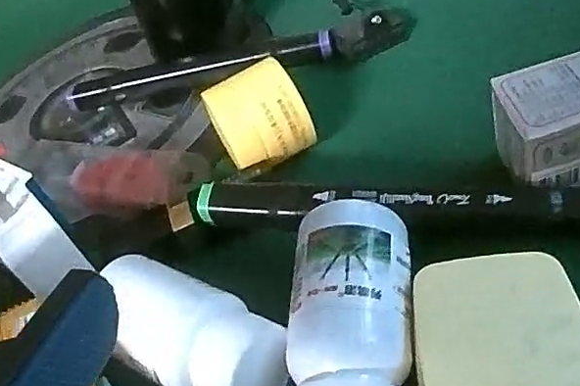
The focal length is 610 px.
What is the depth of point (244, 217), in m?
0.20
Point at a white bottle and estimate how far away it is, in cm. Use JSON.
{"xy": [201, 334], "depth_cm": 14.9}
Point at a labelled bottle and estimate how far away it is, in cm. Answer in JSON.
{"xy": [350, 325], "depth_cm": 14.4}
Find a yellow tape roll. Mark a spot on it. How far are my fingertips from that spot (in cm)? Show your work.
Where the fingertips would meet: pixel (373, 276), depth ≈ 12.9 cm
Yellow tape roll: pixel (262, 122), depth ≈ 22.0 cm
Forward = object depth - fingertip depth = 22.0 - 12.9 = 9.1 cm
Right of the fingertips ≈ -4.0 cm
Down from the fingertips ≈ -3.2 cm
Total distance = √(forward² + right² + down²) = √(9.1² + (-4.0)² + (-3.2)²) = 10.4 cm
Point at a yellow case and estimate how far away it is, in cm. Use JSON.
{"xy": [511, 360], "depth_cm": 13.4}
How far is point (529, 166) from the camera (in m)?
0.19
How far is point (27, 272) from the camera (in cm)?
17.6
